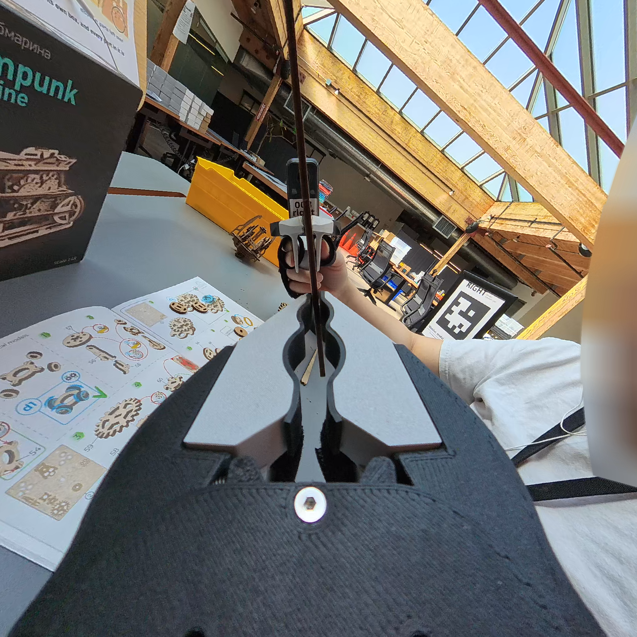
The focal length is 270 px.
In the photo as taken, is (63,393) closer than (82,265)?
Yes

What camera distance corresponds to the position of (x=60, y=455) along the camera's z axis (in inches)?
5.64

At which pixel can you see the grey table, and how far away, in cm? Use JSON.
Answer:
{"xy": [155, 241], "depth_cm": 39.5}

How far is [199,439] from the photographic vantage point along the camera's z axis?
0.215 ft

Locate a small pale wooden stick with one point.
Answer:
[309,368]

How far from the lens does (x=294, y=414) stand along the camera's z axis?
72 millimetres

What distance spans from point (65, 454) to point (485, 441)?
199 millimetres

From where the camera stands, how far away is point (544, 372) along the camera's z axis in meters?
0.393

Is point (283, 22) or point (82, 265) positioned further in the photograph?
point (283, 22)

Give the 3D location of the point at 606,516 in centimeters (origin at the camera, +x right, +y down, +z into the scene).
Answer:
(27.4, 18.9, 25.5)

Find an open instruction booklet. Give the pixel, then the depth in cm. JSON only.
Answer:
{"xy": [86, 362], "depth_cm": 18.2}

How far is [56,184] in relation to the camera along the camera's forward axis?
196 mm

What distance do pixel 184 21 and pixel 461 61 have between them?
347.1 centimetres

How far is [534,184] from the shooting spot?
3880 millimetres

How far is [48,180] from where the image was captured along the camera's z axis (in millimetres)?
189

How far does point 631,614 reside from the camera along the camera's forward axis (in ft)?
0.687

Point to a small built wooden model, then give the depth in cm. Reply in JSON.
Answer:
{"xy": [249, 239], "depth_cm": 53.0}

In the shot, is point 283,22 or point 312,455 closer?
point 312,455

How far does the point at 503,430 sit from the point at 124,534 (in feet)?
1.434

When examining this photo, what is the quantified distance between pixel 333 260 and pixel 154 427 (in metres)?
0.283

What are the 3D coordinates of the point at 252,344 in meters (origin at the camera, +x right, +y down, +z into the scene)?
(-0.024, 0.009, 0.097)
